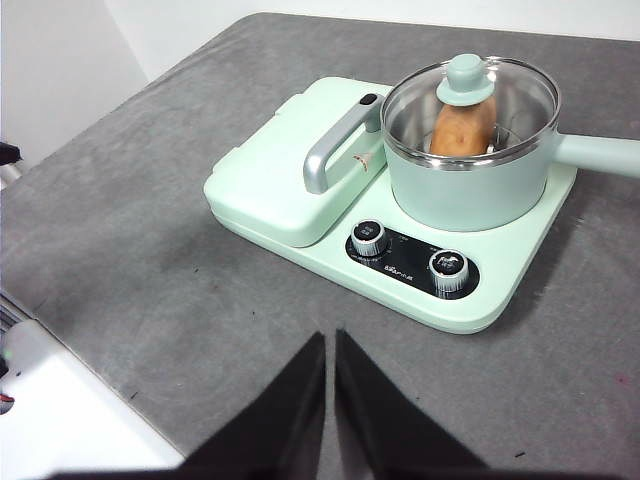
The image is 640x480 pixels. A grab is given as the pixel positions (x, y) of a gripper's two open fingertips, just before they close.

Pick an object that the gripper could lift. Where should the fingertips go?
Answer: [[348, 225], [394, 260]]

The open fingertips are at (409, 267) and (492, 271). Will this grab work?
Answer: Yes

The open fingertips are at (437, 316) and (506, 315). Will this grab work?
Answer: No

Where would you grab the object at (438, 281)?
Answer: [[418, 273], [481, 273]]

